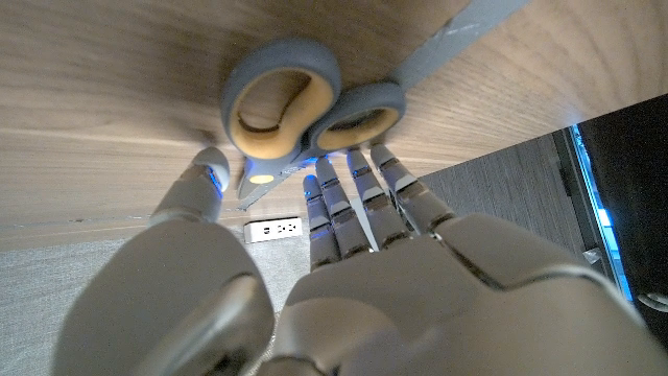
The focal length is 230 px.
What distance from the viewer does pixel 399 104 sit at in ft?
0.344

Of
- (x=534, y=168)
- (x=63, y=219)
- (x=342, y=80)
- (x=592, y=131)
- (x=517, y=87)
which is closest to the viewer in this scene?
(x=342, y=80)

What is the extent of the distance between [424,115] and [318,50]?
0.092m

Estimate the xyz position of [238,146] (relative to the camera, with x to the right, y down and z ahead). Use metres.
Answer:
(-0.043, -0.021, 0.111)

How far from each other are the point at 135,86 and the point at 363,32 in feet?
0.267

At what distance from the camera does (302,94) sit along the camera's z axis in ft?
0.313

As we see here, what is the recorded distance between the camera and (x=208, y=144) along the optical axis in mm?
136

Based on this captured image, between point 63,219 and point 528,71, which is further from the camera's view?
point 63,219

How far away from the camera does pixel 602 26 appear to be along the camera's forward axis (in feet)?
0.301

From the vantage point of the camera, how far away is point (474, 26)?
3.16 inches

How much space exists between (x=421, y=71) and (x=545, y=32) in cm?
4.6

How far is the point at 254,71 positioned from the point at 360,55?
0.126 feet

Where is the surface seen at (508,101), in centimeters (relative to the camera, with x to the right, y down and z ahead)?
(11.2, -5.3, 14.4)

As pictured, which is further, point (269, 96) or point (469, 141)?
point (469, 141)

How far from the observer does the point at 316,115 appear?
0.098 metres

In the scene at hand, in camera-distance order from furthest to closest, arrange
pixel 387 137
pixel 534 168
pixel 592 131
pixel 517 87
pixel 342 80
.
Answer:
pixel 534 168 > pixel 592 131 > pixel 387 137 > pixel 517 87 > pixel 342 80

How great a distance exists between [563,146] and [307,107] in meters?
1.453

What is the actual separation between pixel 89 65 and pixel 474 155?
31.1 centimetres

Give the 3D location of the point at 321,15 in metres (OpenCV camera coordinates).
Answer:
(-0.002, -0.047, 0.067)

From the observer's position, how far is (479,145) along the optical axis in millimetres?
235

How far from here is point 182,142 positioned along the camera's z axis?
12.9 centimetres

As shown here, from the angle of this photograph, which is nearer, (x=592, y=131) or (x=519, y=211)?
(x=592, y=131)

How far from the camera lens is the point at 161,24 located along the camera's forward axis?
62 mm
